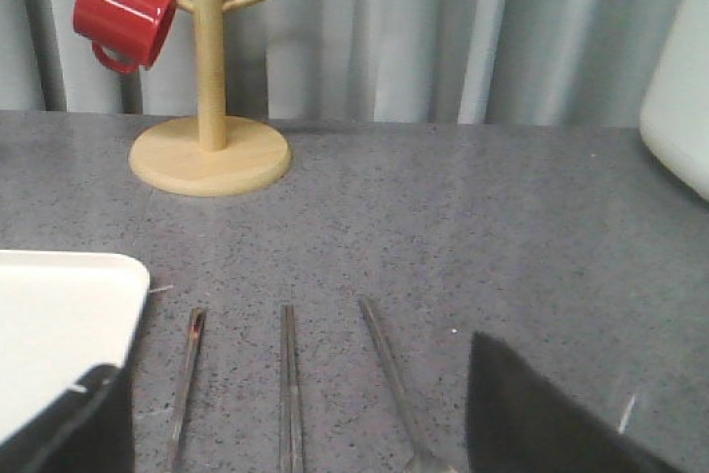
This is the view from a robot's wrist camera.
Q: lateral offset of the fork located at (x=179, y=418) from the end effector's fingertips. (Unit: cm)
left: 6.5 cm

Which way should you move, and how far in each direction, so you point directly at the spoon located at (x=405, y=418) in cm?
right: 5.8 cm and down: 15.5 cm

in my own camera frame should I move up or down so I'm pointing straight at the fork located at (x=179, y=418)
down

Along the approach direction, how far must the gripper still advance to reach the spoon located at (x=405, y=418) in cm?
20.4 cm

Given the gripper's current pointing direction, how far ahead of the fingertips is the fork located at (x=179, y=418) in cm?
19.9 cm

